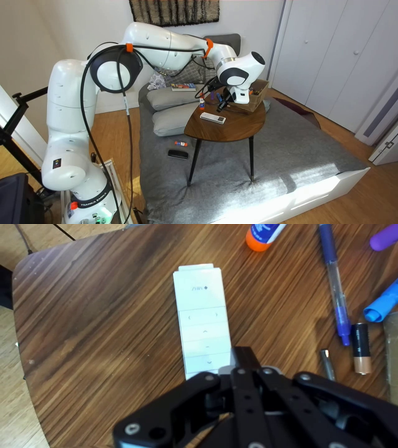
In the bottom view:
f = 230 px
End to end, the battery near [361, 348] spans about 5 cm.
